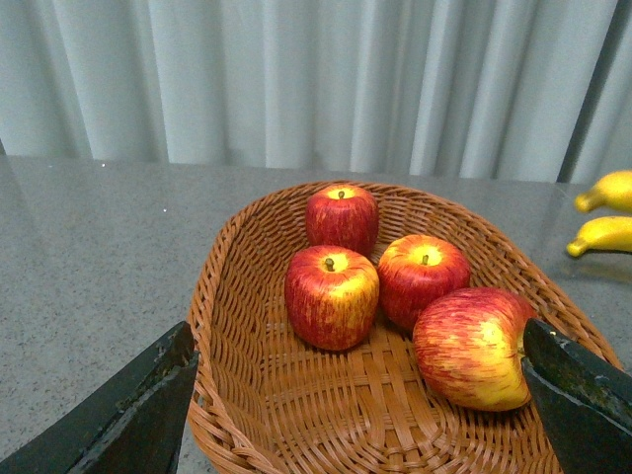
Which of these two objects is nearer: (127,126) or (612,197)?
(612,197)

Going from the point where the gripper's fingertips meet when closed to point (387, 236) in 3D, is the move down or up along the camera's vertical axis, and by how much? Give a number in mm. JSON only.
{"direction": "up", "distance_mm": 28}

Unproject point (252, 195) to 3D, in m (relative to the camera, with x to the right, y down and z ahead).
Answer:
(-0.091, -0.069, 0.568)

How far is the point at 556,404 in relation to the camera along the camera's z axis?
86 mm

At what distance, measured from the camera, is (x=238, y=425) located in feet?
0.578

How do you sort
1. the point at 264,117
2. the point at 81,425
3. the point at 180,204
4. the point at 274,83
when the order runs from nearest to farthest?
the point at 81,425 → the point at 180,204 → the point at 274,83 → the point at 264,117

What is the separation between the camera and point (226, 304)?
27.0 centimetres

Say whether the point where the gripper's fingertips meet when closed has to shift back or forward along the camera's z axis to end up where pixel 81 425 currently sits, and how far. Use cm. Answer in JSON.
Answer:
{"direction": "back", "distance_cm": 3.9}

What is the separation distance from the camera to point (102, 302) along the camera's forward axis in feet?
1.143

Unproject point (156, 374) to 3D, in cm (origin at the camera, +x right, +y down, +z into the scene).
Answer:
(-3.1, 2.6, 7.7)

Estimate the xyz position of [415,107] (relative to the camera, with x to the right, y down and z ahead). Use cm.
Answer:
(15.8, -21.5, 62.2)

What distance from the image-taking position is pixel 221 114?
2.157 feet

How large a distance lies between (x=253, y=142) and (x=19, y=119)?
0.389 metres

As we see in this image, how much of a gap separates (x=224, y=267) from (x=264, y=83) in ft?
1.355

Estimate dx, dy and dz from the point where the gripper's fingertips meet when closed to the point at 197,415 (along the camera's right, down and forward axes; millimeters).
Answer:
(-60, 54, 70)

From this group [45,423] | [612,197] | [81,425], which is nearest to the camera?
[81,425]

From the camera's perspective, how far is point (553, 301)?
0.261m

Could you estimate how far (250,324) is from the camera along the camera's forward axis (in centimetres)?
29.1

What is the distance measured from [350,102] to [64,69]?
0.466 m

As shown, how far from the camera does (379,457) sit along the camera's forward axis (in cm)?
21.7

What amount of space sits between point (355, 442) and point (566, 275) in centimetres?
30.6

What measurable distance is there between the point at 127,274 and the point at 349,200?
0.749ft

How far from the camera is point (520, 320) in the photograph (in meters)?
0.218

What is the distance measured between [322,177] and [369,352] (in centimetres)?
41.0

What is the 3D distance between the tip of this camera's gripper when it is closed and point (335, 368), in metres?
0.184

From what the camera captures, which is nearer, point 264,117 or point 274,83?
point 274,83

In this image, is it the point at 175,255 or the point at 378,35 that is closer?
the point at 175,255
